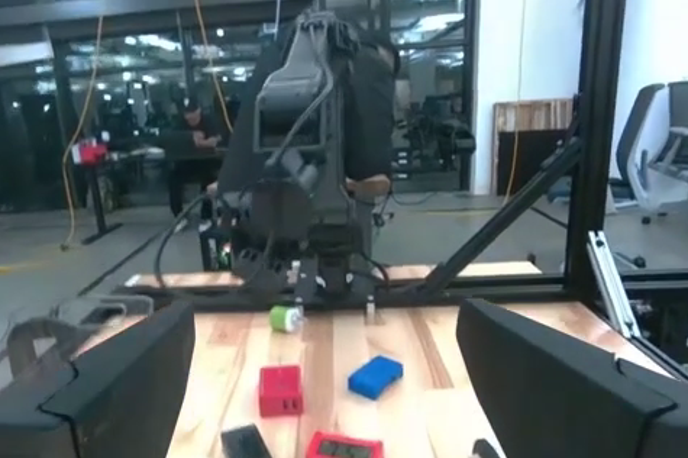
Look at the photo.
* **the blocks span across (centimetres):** 4.5
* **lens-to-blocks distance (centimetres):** 49.2
